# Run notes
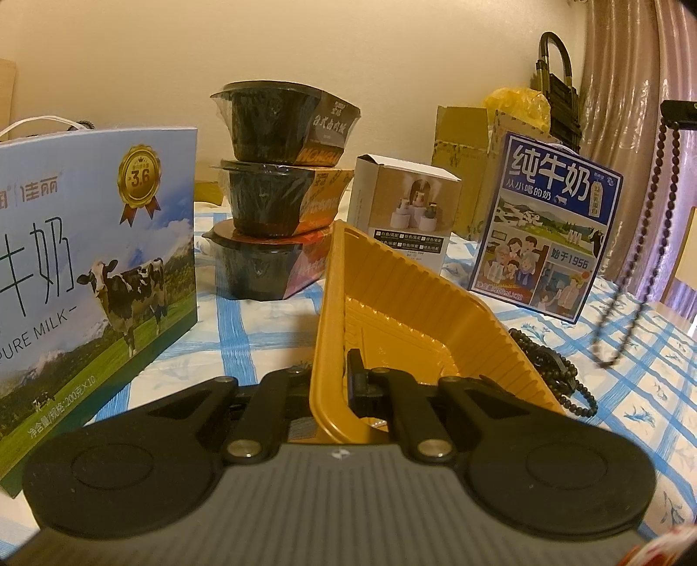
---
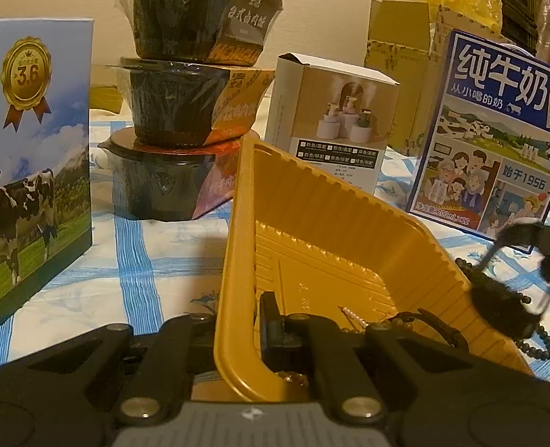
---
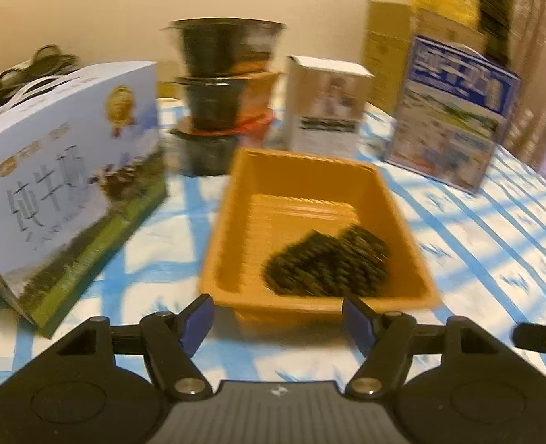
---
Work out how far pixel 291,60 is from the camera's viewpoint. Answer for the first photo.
96.8 cm

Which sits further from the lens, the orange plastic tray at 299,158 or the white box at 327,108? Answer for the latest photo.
The white box

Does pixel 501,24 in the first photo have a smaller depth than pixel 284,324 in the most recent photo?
No

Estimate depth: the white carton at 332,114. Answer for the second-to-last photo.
43.5 cm

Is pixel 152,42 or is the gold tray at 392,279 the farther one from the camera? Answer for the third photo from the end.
Pixel 152,42

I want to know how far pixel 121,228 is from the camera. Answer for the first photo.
19.4 cm

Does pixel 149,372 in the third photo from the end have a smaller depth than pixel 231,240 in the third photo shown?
Yes

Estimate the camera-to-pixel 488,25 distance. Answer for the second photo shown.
113.3 cm

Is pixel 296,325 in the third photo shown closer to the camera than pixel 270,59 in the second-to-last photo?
Yes

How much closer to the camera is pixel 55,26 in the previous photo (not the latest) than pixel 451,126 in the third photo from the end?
74.1 cm

